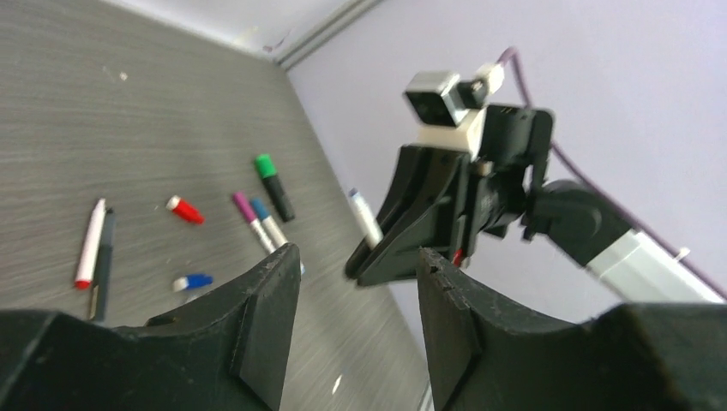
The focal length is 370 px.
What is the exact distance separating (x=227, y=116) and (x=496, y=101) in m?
0.461

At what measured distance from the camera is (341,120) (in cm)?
77.8

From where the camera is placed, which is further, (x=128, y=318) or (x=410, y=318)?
(x=410, y=318)

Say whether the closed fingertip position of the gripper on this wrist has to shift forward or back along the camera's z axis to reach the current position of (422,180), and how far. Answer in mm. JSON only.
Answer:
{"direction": "forward", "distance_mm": 153}

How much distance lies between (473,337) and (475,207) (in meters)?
0.232

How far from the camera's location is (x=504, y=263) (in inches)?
27.69

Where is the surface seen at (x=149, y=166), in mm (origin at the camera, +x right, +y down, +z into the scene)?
(-227, -44, 392)

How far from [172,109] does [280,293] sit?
428 mm

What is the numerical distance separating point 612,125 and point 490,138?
40.8 centimetres

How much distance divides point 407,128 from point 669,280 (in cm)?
50.4

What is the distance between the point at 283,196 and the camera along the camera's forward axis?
551 millimetres

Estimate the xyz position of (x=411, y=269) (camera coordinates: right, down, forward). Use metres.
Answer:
(0.038, 0.048, 0.289)

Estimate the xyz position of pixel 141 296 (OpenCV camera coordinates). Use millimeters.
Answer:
(-197, 79, 326)

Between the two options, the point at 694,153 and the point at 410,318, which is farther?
the point at 410,318

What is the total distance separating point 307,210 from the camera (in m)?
0.619

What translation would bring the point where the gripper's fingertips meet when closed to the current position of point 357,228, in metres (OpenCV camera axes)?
(-0.010, 0.023, 0.599)

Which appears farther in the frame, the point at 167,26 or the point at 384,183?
the point at 384,183

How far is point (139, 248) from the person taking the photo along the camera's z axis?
34.4cm

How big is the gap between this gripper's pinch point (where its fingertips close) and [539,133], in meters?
0.260

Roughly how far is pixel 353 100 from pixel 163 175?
45.3 centimetres

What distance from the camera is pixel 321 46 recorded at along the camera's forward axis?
2.532 feet

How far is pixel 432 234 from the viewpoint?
0.295m

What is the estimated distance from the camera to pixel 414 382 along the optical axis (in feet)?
2.222

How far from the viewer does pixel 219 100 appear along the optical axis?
1.790ft

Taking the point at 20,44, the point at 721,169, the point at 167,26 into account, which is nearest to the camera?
the point at 20,44

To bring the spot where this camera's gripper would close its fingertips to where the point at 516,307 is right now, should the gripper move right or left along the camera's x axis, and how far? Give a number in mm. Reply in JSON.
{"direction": "right", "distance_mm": 37}

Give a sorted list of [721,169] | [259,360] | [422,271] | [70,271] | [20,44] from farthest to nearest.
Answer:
1. [721,169]
2. [20,44]
3. [70,271]
4. [422,271]
5. [259,360]
